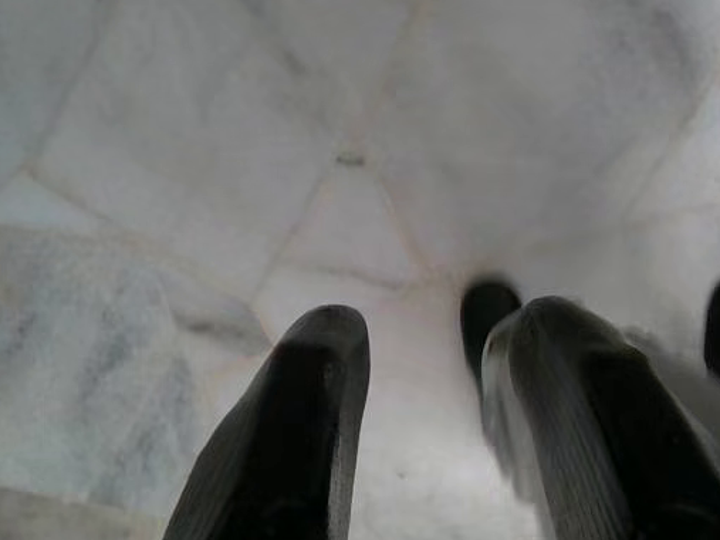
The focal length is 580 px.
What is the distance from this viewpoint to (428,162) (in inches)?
25.95

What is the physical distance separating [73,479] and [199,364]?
0.733 ft

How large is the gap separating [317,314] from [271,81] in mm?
641

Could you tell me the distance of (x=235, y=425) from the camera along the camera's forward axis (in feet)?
0.223

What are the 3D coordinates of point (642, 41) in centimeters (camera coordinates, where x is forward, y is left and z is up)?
(62.8, -31.5, 25.5)

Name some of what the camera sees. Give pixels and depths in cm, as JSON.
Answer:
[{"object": "marble floor", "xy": [226, 131], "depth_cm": 69.4}]

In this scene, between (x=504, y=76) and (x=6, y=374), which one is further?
(x=6, y=374)

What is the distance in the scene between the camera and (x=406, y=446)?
0.671 meters

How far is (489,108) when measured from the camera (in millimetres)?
649

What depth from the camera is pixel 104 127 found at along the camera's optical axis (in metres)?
0.719

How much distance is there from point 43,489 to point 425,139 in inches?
25.15

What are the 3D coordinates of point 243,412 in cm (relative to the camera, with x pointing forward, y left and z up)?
(6.9, 1.4, -1.7)

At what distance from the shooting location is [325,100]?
2.216 ft

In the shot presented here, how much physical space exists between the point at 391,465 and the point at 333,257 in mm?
253

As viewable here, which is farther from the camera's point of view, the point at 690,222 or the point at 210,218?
the point at 210,218

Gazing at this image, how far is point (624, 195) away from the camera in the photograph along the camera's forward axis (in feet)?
2.066

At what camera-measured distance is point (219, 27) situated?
694 mm
